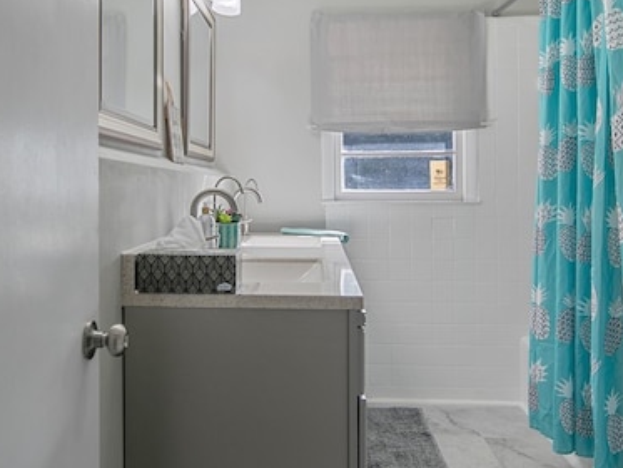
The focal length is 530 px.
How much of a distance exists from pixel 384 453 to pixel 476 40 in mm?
2131

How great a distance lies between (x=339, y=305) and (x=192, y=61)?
1530mm

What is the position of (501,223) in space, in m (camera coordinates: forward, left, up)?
(2.96, -1.03, 0.06)

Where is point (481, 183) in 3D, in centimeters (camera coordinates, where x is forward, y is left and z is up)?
(295, -92, 28)

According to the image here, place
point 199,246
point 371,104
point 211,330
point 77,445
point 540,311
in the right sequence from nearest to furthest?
point 77,445 → point 211,330 → point 199,246 → point 540,311 → point 371,104

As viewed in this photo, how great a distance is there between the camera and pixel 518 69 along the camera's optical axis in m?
2.90

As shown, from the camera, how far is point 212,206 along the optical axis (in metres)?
2.51

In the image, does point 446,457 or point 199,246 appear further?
point 446,457

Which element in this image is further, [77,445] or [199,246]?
[199,246]

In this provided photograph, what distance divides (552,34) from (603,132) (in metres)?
0.60

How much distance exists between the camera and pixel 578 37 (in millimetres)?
2108

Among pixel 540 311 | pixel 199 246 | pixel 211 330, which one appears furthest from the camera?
pixel 540 311

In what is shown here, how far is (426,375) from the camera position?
9.78 feet

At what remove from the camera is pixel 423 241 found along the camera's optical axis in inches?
117

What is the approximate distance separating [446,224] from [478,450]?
113cm

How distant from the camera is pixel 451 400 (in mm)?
2972

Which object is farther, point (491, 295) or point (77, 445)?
point (491, 295)

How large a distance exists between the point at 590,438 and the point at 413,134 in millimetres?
1682

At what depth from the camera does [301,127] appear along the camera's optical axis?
299 centimetres

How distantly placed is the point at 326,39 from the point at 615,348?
2020mm

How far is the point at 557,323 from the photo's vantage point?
7.05ft

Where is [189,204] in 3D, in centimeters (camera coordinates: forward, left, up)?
(211, 49, 12)

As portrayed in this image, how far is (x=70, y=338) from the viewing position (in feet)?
2.39
